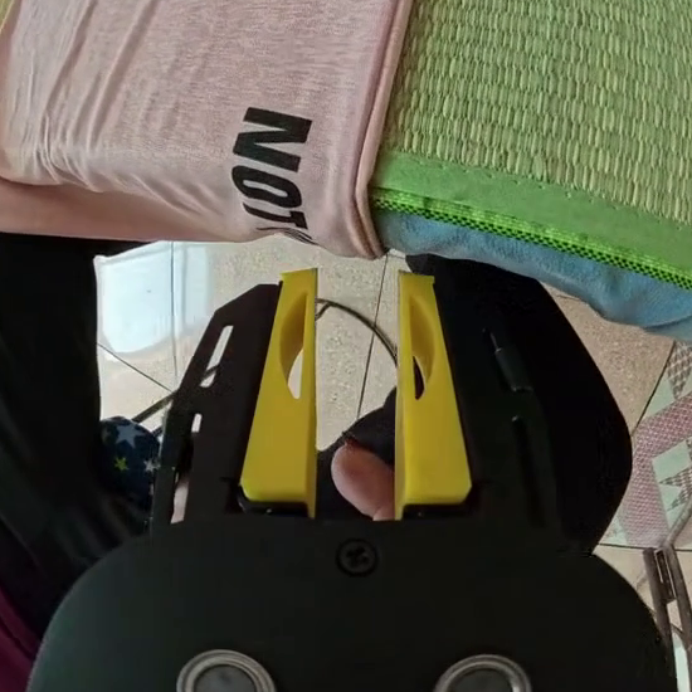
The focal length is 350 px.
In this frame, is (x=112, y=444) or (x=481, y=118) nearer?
(x=481, y=118)

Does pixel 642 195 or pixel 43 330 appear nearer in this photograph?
pixel 642 195

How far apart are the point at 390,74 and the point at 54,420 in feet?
1.35

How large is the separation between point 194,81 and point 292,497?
193 millimetres

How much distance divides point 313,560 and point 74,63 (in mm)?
352

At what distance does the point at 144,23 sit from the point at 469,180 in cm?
23.1

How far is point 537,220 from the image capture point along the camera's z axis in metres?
0.11

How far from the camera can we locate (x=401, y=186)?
0.398 feet

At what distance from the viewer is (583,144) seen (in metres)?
0.09

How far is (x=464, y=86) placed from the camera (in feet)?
0.33

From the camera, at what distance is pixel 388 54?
10.3 cm

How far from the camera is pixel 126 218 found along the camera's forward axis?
302 mm

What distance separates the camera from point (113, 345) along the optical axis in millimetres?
1234

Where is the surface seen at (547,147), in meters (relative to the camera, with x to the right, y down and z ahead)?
(0.071, -0.066, 0.098)

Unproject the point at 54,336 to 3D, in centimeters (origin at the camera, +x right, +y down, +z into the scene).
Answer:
(-32.0, 0.3, 31.6)

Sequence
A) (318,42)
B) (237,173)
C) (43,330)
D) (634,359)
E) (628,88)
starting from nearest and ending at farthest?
(628,88) → (318,42) → (237,173) → (43,330) → (634,359)

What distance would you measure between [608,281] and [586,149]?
55 mm

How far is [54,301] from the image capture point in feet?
1.06

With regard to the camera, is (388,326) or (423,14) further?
(388,326)

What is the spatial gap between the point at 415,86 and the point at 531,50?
1.85 inches

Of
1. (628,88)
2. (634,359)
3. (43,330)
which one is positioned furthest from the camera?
(634,359)

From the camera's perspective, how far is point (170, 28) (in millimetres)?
137

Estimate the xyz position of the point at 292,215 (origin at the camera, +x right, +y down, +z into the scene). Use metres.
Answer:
(-0.026, -0.061, 0.160)
